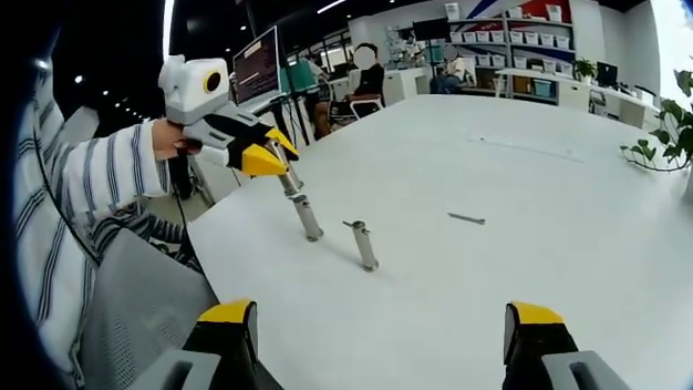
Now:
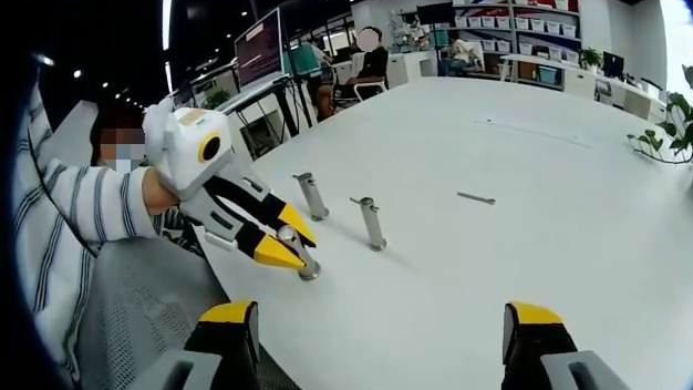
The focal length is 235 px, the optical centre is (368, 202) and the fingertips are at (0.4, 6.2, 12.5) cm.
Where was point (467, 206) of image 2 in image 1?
[460, 225]
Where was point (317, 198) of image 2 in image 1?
[311, 220]
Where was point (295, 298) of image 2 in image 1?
[289, 314]
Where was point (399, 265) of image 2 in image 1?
[392, 284]
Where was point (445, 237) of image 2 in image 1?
[437, 257]
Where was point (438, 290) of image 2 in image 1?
[430, 308]
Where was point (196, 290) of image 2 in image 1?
[194, 305]
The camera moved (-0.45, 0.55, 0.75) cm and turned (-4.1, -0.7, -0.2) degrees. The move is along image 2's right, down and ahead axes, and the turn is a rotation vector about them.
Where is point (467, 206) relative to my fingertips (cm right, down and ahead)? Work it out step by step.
Same point in image 1: (460, 225)
Lens distortion: small
Corrected for the turn = (460, 225) rotated by (4.1, 0.7, 0.2) degrees = (463, 209)
Parallax in x = 463 − 467 = -4 px, too small to triangulate
Depth ≈ 27.5 cm
Right of the camera ≈ 12.4 cm
Down from the camera ≈ 0.4 cm
From the fingertips = (right, down, depth) − fingertips = (12.4, 0.4, 27.5) − (0.4, 6.2, 12.5) = (12.0, -5.8, 15.0) cm
Between the fingers? no
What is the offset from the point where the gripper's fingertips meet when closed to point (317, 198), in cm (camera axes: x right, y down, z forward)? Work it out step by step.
Same point in image 1: (311, 220)
Lens distortion: small
Corrected for the turn = (311, 220) rotated by (4.1, 0.7, 0.2) degrees = (314, 203)
Parallax in y = 203 − 198 = 5 px, too small to triangulate
Depth ≈ 29.8 cm
Right of the camera = (x − centre x) × depth / focal length = (317 − 368) × 29.8 / 235 = -6.5 cm
Down from the camera = (y − centre y) × depth / focal length = (198 − 202) × 29.8 / 235 = -0.5 cm
From the fingertips = (right, down, depth) − fingertips = (-6.5, -0.5, 29.8) − (0.4, 6.2, 12.5) = (-6.9, -6.7, 17.3) cm
Between the fingers? no
